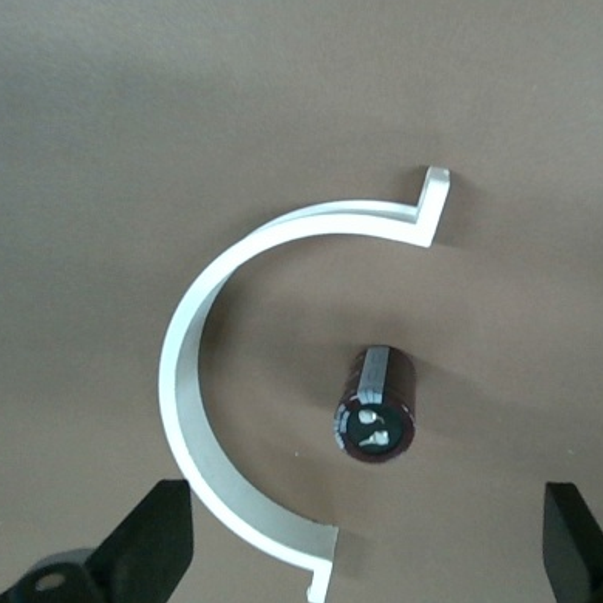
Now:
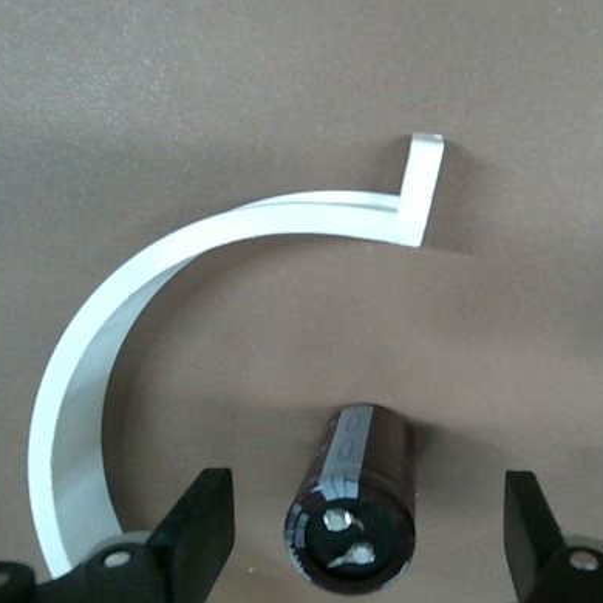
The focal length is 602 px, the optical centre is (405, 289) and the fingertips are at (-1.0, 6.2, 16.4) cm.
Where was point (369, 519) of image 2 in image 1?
[387, 417]
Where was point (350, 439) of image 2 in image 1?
[375, 368]
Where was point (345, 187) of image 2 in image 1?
[378, 198]
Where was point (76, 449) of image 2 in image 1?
[186, 366]
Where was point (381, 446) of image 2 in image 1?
[395, 374]
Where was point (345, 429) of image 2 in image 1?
[371, 361]
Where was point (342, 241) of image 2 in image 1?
[373, 235]
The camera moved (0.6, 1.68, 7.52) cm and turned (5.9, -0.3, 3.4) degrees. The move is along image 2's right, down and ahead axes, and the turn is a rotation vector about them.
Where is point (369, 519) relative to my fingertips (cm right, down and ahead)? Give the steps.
Match in image 1: (387, 417)
Lens distortion: small
With the camera's turn undone = (387, 417) rotated by (-5.9, 0.3, -3.4) degrees = (399, 484)
Parallax in y = 484 − 519 = -35 px
Pixels from centre = 484 − 289 = 195 px
Depth = (focal length × move down − pixels from centre × move ahead) ÷ parallax = (602 × 1.68 − 195 × 7.52) ÷ (-35) = (1011.36 − 1466.4) ÷ (-35) = -455.04 ÷ (-35) = 13.0 cm
Right of the camera = (x − centre x) × depth ÷ focal length = (369 − 405) × 13.0 ÷ 602 = -0.8 cm
Down from the camera = (y − centre y) × depth ÷ focal length = (519 − 289) × 13.0 ÷ 602 = 5.0 cm
From the fingertips = (right, down, depth) − fingertips = (-0.8, 5.0, 13.0) − (-1.0, 6.2, 16.4) = (0.2, -1.2, -3.4) cm
Would closing now pinch that exact spot? maybe
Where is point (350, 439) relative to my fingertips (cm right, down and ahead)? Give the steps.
Match in image 1: (375, 368)
Lens distortion: small
With the camera's turn undone = (375, 368) rotated by (-5.9, 0.3, -3.4) degrees = (384, 434)
Parallax in x = 384 − 350 = 34 px
Pixels from centre = 384 − 405 = -21 px
Depth = (focal length × move right − pixels from centre × move ahead) ÷ parallax = (602 × 0.6 − (-21) × 7.52) ÷ 34 = (361.2 − (-157.92)) ÷ 34 = 519.12 ÷ 34 = 15.3 cm
Right of the camera = (x − centre x) × depth ÷ focal length = (350 − 405) × 15.3 ÷ 602 = -1.4 cm
Down from the camera = (y − centre y) × depth ÷ focal length = (439 − 289) × 15.3 ÷ 602 = 3.8 cm
From the fingertips = (right, down, depth) − fingertips = (-1.4, 3.8, 15.3) − (-1.0, 6.2, 16.4) = (-0.4, -2.4, -1.1) cm
Would closing now pinch that exact spot? no
